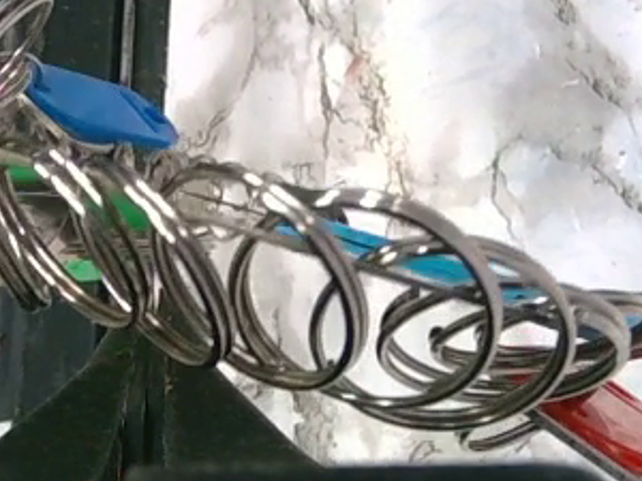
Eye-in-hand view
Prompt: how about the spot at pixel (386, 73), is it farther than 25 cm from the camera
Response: Yep

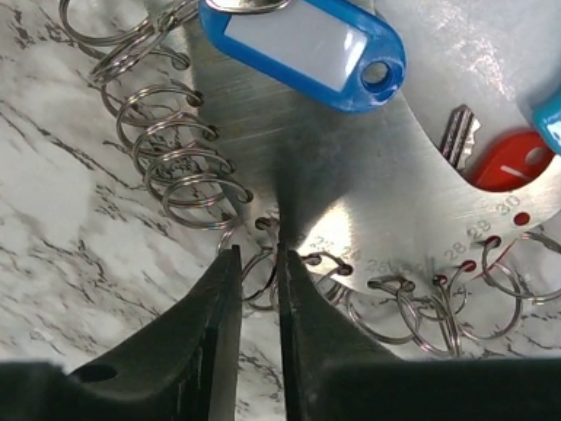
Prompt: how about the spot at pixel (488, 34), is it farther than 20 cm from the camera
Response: Nope

